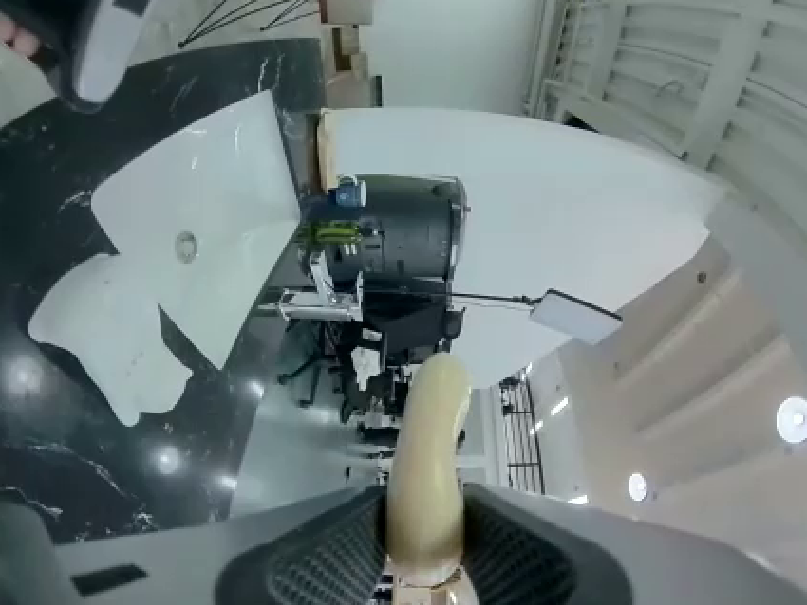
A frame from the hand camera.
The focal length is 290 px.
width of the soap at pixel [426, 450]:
2.4 cm
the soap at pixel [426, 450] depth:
10.4 cm
